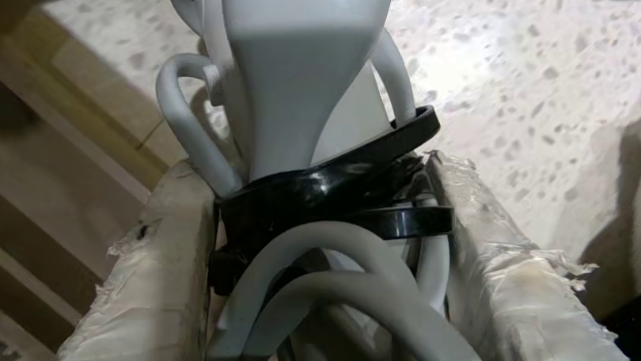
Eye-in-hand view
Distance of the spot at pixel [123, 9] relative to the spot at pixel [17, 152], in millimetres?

599

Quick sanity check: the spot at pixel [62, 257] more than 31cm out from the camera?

Yes.

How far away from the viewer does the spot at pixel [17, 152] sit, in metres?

0.665

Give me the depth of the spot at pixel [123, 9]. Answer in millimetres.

176

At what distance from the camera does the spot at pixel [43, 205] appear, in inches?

26.4

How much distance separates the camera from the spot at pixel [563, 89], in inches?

7.6

